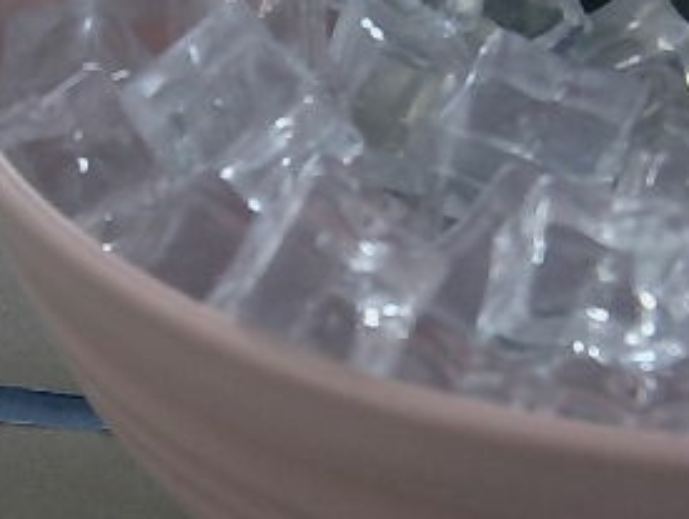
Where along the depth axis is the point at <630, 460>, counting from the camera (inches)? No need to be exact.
4
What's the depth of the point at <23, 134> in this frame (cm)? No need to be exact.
17
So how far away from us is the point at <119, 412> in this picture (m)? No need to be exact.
0.15
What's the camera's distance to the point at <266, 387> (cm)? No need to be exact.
12
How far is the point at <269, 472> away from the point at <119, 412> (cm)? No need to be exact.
3
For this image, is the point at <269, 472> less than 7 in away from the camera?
yes
